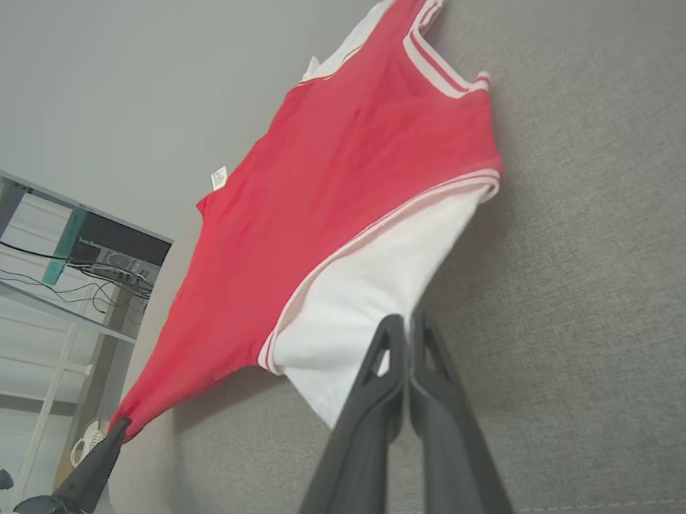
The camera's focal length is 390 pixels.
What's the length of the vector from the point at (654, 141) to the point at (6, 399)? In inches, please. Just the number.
89.8
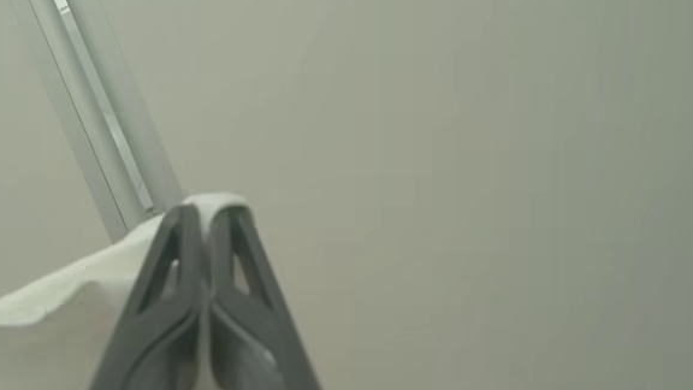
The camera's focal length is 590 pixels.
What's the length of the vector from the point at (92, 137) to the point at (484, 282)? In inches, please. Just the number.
12.3
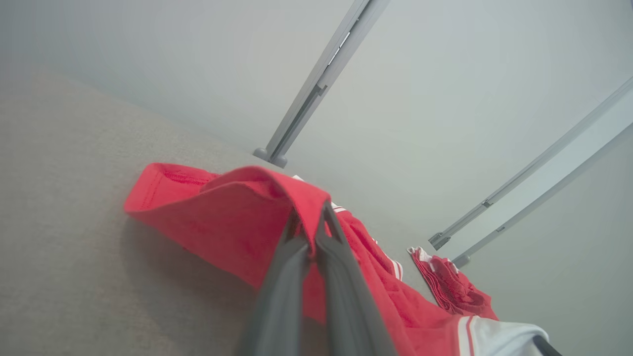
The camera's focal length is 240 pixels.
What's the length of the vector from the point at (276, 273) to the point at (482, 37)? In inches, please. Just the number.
34.2
